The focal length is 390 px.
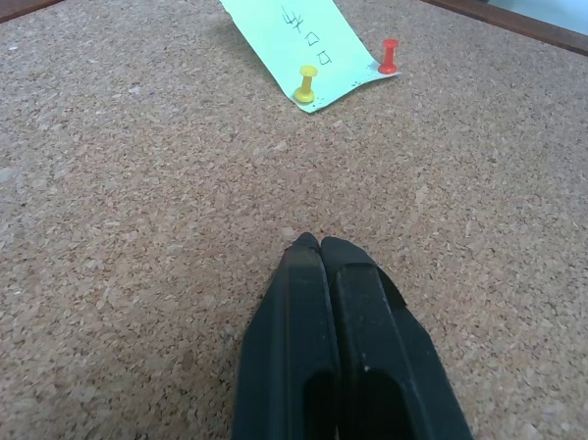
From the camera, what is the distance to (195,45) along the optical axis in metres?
0.165

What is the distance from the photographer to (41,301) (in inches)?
3.59

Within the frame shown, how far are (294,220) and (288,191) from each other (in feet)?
0.038

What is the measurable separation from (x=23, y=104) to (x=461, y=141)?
0.159 metres

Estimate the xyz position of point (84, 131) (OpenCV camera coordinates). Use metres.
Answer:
(-0.070, -0.030, 0.127)

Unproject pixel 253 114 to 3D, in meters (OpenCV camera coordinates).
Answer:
(-0.015, -0.039, 0.141)

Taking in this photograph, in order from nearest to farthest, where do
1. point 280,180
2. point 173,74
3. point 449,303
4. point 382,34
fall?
point 449,303, point 280,180, point 173,74, point 382,34

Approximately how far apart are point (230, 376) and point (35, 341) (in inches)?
1.77

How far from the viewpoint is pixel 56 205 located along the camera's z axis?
10.8 cm

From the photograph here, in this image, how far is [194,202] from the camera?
11.4 centimetres

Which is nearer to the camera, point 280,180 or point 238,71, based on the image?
point 280,180

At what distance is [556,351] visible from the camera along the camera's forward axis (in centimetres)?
9.6

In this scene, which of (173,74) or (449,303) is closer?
(449,303)

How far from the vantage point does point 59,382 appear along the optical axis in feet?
0.266

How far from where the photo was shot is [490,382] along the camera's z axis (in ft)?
0.296

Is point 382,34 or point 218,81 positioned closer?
point 218,81

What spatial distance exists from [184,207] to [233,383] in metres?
0.052

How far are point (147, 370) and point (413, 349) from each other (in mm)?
57

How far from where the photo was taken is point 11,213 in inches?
4.14

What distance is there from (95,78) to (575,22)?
27.3cm

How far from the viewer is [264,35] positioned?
0.157m

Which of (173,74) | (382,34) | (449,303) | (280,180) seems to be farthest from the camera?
(382,34)

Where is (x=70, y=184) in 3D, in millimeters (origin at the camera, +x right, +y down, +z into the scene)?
(-67, -11, 113)
